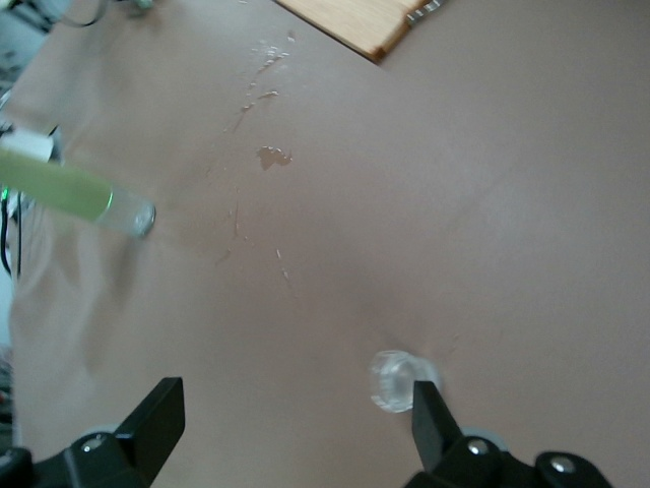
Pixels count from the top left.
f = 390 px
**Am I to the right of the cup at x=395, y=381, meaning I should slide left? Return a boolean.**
False

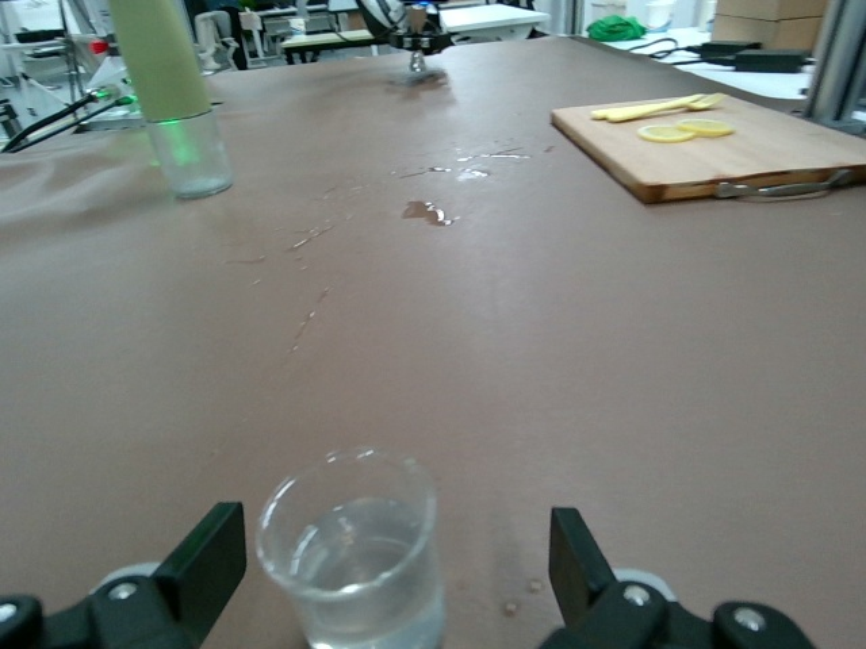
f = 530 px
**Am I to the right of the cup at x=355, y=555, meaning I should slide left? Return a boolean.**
True

